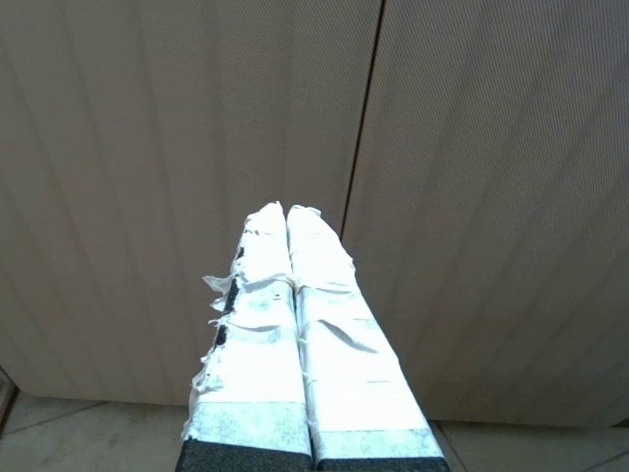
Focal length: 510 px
Where along the depth axis is the surface at column 453, row 442, counting from the camera? I need it in millimetres. Number only.
Answer: 786
Where along the depth axis is the surface at column 438, row 255, counting from the camera? I need it in millimetres. Number only.
Answer: 472
Where along the depth axis is the surface at column 525, row 424, counting from the camera? I need it in millimetres. Number only.
Answer: 754
